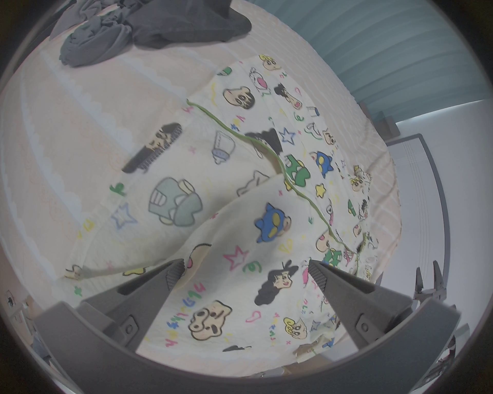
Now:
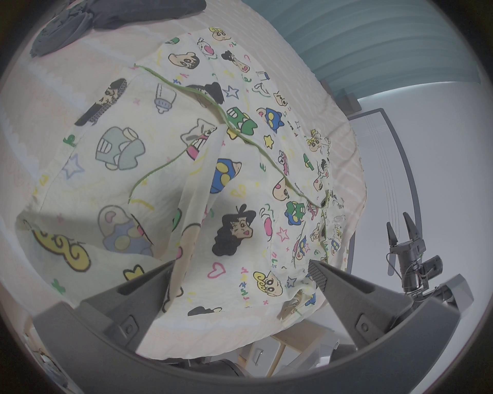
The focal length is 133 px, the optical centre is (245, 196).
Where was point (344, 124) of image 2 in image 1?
[384, 154]
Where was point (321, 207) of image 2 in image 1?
[357, 252]
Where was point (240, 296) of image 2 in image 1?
[268, 337]
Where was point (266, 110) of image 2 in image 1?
[318, 154]
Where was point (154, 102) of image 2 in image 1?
[211, 152]
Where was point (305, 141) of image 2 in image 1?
[349, 181]
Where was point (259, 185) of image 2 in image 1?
[305, 238]
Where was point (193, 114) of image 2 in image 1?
[250, 166]
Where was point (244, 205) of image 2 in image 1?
[290, 260]
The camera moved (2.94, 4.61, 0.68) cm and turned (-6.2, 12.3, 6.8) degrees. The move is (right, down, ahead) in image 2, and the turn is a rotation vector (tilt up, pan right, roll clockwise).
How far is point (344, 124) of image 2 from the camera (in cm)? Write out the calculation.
Same point in image 1: (384, 154)
Lens distortion: too large to triangulate
Estimated depth ≈ 55.7 cm
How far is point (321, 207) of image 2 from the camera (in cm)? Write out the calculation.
Same point in image 1: (357, 252)
Lens distortion: too large to triangulate
Estimated depth ≈ 28.4 cm
